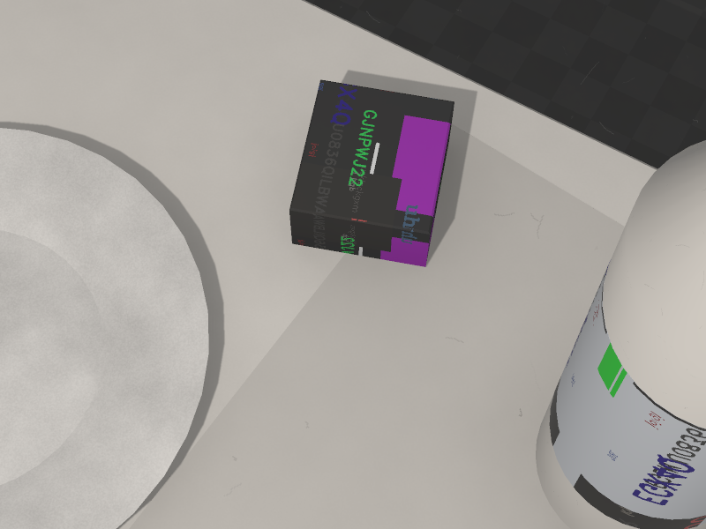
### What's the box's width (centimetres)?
5.8 cm

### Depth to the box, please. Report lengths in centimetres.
53.5 cm

